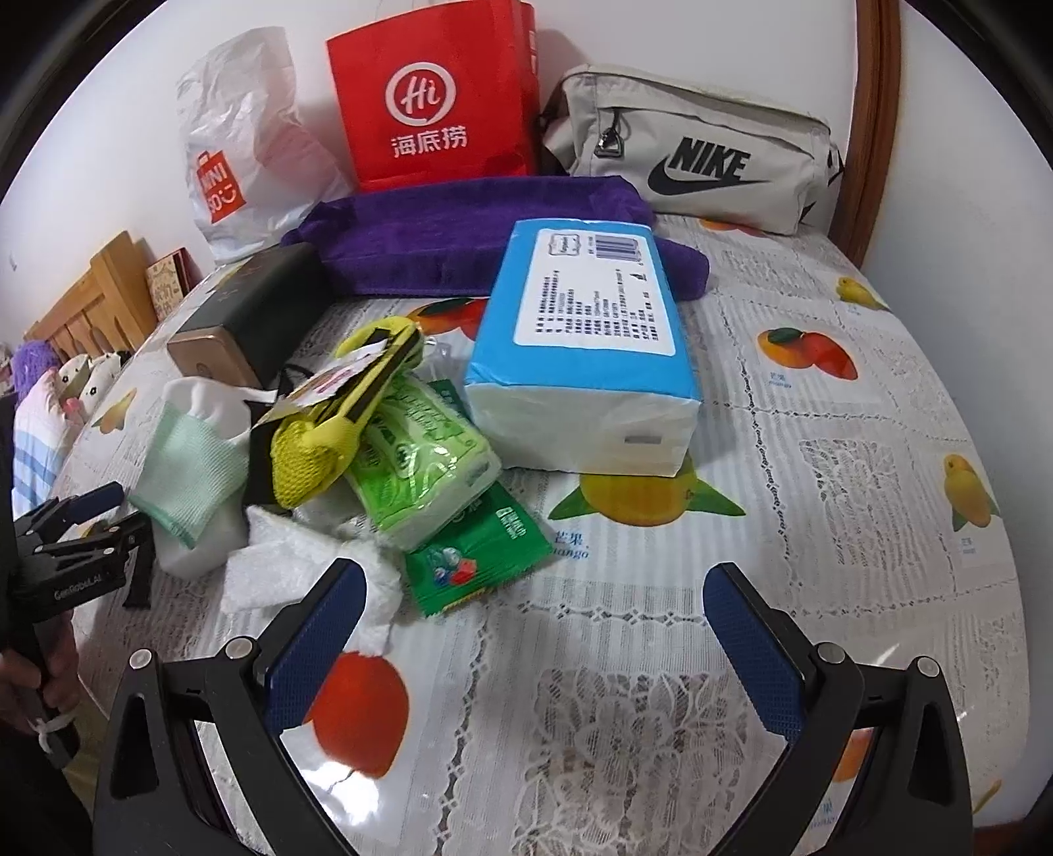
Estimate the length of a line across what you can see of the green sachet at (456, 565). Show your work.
Actual span ≈ 5.6 cm
Endpoints: (413, 596), (528, 514)
Apparent span = √((528 − 413)² + (596 − 514)²) = 141 px
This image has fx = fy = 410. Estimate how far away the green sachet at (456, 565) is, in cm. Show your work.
Depth = focal length × actual span ÷ apparent span = 410 × 5.6 ÷ 141 = 16.3 cm
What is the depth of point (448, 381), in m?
0.225
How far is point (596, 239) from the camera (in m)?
0.207
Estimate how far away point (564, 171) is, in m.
0.423
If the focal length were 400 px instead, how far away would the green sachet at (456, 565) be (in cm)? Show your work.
Depth = focal length × actual span ÷ apparent span = 400 × 5.6 ÷ 141 = 15.9 cm
